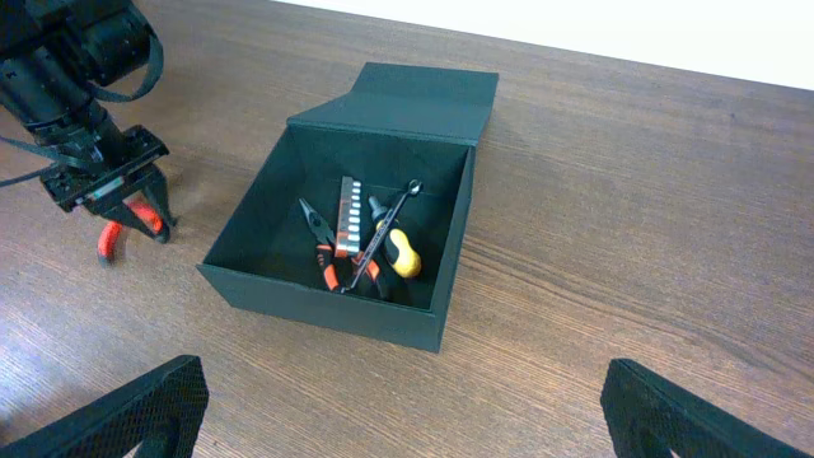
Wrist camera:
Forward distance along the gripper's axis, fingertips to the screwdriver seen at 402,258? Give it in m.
0.266
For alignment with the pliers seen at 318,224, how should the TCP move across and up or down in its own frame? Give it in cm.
left: 9.2, down: 10.9
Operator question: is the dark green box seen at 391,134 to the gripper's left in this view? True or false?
true
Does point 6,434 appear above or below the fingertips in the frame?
below
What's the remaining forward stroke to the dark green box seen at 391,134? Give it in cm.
34.2
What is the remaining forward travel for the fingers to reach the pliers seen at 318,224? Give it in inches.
12.9
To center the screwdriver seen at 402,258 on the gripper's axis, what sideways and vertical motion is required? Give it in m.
left: 0.003, down: 0.115
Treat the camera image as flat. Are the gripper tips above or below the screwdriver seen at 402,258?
below
